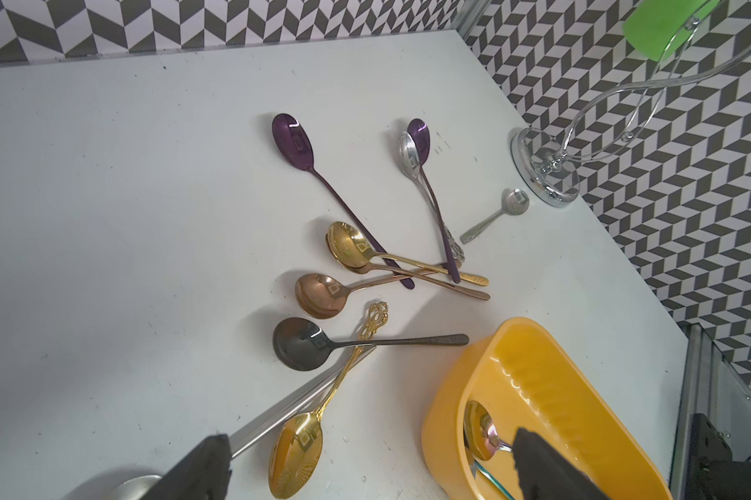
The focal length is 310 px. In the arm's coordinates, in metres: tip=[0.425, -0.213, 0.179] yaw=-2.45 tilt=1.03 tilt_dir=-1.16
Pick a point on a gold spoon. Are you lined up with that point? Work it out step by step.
Gold spoon: at (295, 451)
Going straight down, the gripper lands at: (257, 442)
Error right in the picture ≈ 0.025 m
Error up in the picture ≈ -0.005 m
Picture right, in the arm's axes = (cos(yaw), sin(yaw)) = (cos(-2.45), sin(-2.45)) = (-0.770, -0.638)
Picture up, in the arm's axes = (-sin(yaw), cos(yaw)) = (0.638, -0.770)
Move = error right × picture right + error up × picture up = 0.025 × (-0.770, -0.638) + (-0.005) × (0.638, -0.770) = (-0.022, -0.012) m
Target = tip + move = (0.425, -0.213) + (-0.022, -0.012) = (0.403, -0.225) m
Distance to move = √((-0.022)² + (-0.012)²) = 0.025 m
Lined up (within 0.02 m)? 0.025 ≥ 0.02, so no
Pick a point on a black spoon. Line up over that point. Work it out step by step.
Black spoon: at (302, 344)
Going straight down, the gripper lands at: (257, 442)
Error right in the picture ≈ 0.024 m
Error up in the picture ≈ 0.063 m
Picture right, in the arm's axes = (cos(yaw), sin(yaw)) = (cos(-2.45), sin(-2.45)) = (-0.770, -0.638)
Picture up, in the arm's axes = (-sin(yaw), cos(yaw)) = (0.638, -0.770)
Move = error right × picture right + error up × picture up = 0.024 × (-0.770, -0.638) + 0.063 × (0.638, -0.770) = (0.022, -0.064) m
Target = tip + move = (0.425, -0.213) + (0.022, -0.064) = (0.447, -0.277) m
Distance to move = √(0.022² + (-0.064)²) = 0.068 m
Already lined up (within 0.02 m)? 0.068 ≥ 0.02, so no
